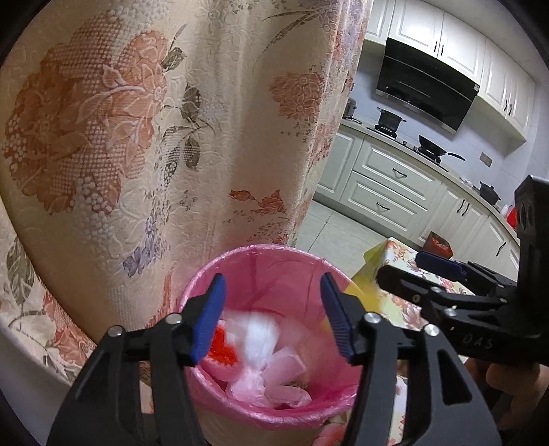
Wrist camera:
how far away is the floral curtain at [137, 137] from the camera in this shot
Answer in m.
0.082 meters

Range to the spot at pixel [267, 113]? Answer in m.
0.213 meters

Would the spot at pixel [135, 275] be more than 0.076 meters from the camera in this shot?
yes

